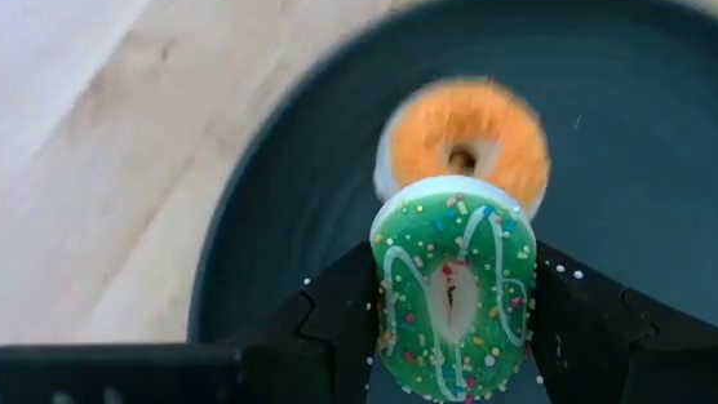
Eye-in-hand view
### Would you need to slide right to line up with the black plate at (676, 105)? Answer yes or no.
Yes.

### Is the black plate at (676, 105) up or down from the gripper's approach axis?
You'd move up.

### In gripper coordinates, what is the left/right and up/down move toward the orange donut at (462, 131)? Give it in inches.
It's 0.2 in right and 1.1 in up.

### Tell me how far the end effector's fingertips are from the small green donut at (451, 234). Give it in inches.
1.0 in from the fingertips.

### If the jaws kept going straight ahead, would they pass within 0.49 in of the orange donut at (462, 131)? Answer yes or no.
No.

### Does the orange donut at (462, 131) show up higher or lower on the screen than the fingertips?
The orange donut at (462, 131) is higher in the camera image.

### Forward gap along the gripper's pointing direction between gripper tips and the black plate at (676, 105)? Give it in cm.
Around 3.2 cm forward.

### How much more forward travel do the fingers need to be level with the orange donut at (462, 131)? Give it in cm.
About 1.9 cm along the axis.

